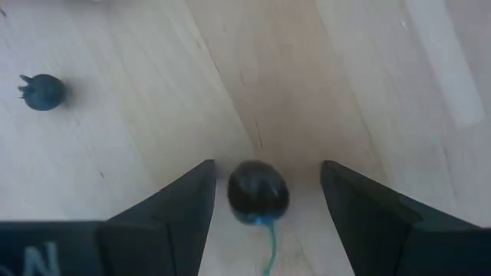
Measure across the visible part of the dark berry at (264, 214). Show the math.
Actual size: about 2.0 cm
Endpoints: (245, 224), (289, 202)
Apparent size = sqrt((289 - 245)^2 + (224 - 202)^2) = 49 px
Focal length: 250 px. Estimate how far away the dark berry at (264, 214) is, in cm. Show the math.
Depth = focal length * actual size / apparent size = 250 * 2.0 / 49 = 10.2 cm
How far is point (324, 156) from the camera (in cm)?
11.0
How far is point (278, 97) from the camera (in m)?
0.107
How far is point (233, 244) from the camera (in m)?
0.115
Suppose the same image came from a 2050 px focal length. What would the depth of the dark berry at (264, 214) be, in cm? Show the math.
Depth = focal length * actual size / apparent size = 2050 * 2.0 / 49 = 83.7 cm
